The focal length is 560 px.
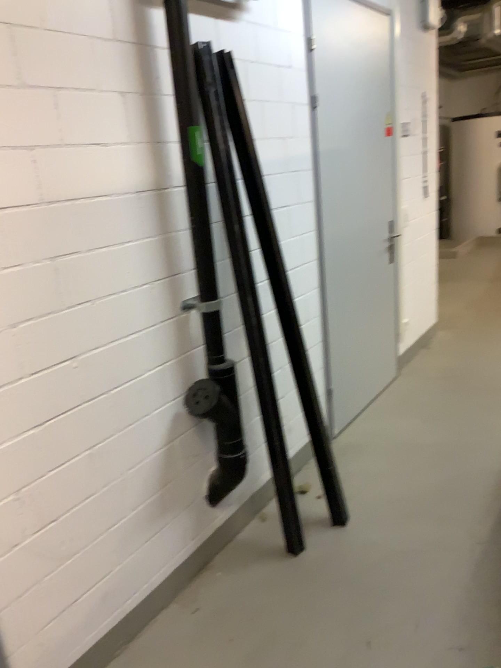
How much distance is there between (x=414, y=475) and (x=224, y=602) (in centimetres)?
117

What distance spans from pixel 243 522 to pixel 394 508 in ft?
2.23

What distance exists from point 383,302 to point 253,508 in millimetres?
1695

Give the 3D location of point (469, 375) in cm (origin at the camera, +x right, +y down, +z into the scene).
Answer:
(152, 34, 385)

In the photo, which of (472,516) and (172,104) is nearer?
(172,104)

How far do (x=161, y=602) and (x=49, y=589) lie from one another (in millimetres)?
551

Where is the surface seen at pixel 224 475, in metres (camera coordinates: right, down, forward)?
(-0.10, 0.60, 2.25)

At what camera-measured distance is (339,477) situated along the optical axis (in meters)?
2.78

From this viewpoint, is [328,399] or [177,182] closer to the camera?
[177,182]

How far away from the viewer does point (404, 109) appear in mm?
3713

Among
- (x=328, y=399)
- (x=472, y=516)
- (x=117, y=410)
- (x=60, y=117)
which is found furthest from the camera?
(x=328, y=399)

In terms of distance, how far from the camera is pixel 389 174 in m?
3.58

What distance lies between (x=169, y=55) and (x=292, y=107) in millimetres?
832

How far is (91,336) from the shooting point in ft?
5.53

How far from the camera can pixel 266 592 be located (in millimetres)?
2092

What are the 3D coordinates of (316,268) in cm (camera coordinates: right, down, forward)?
(34, -29, 282)

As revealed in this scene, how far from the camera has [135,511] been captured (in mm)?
1901

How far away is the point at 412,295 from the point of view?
405cm

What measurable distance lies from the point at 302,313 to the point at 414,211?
1.70 m

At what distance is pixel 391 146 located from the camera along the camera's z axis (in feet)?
11.8

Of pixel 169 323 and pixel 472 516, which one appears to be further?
pixel 472 516

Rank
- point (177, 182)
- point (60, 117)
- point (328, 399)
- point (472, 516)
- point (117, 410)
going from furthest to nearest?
point (328, 399), point (472, 516), point (177, 182), point (117, 410), point (60, 117)

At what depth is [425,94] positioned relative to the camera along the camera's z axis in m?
4.00
